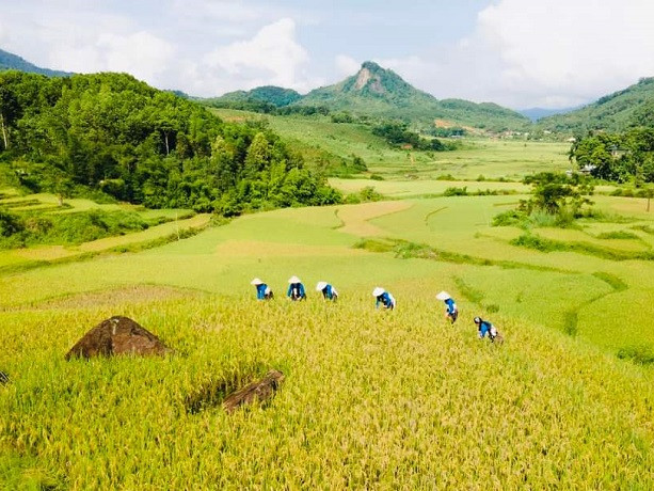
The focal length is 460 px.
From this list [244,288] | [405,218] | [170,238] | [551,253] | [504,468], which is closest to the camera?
[504,468]

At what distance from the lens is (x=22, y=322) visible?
45.8ft

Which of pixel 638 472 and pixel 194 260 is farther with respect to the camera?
pixel 194 260

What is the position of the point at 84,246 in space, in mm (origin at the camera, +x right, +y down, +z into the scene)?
(-21993, 48, 42195)

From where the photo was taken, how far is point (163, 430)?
24.0ft

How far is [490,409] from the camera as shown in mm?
8554

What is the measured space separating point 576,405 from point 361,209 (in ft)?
176

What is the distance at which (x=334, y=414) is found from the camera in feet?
26.8

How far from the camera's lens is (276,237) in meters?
45.5

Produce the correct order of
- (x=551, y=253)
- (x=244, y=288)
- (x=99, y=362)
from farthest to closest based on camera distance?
1. (x=551, y=253)
2. (x=244, y=288)
3. (x=99, y=362)

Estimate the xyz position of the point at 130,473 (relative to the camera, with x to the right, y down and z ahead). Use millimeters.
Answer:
(-2720, 3159, 6426)

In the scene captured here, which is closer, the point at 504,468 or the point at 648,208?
the point at 504,468

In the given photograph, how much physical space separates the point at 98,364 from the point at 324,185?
71.3m

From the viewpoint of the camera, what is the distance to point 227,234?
46.9 meters

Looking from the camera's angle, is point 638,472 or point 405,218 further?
point 405,218

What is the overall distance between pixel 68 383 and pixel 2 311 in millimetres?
15914

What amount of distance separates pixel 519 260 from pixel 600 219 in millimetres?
21850

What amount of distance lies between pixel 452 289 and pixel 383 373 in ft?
54.7

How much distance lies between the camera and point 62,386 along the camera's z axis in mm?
8471

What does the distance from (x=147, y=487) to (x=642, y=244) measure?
37.5 metres

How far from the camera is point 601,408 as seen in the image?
8857 mm

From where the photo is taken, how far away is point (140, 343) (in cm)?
1014

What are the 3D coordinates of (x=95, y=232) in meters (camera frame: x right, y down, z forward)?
(-22.49, -1.30, 45.11)
